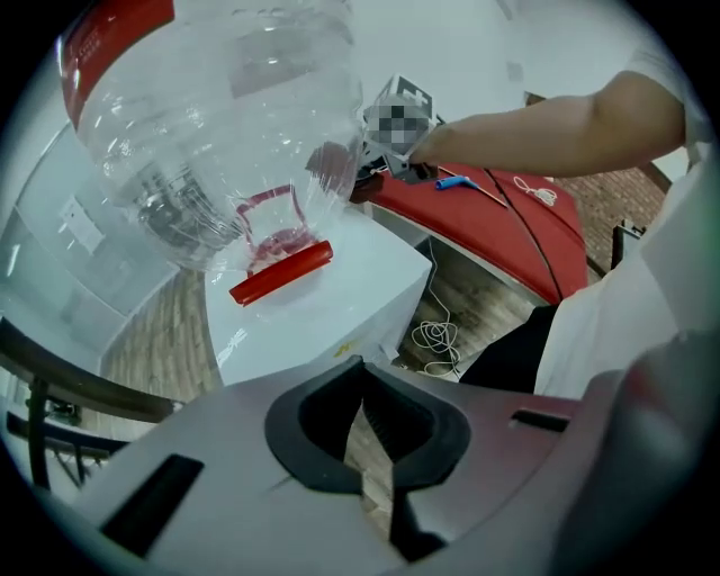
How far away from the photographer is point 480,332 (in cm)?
96.8

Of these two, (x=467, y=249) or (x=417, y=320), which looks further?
(x=417, y=320)

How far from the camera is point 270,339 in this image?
0.538ft

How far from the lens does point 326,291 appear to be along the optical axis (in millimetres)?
190

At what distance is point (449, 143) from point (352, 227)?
0.618 ft

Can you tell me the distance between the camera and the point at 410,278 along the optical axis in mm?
199

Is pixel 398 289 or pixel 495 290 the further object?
pixel 495 290

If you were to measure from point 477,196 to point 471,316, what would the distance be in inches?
33.22

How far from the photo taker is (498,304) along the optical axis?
3.454 feet

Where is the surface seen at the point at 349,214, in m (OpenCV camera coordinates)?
(-0.018, -0.117, 0.274)

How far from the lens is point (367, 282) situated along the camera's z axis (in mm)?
195

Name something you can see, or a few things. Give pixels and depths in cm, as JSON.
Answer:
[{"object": "red collar", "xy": [281, 272], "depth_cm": 15.1}]

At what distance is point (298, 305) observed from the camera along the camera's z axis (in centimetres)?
18.3

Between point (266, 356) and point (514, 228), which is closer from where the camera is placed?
point (266, 356)

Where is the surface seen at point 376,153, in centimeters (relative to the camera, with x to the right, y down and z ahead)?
(2.5, -19.8, 22.0)

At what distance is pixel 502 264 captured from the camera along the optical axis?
0.312 meters

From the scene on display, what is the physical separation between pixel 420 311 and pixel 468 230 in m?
0.779

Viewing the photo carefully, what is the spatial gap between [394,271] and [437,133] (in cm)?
20.0
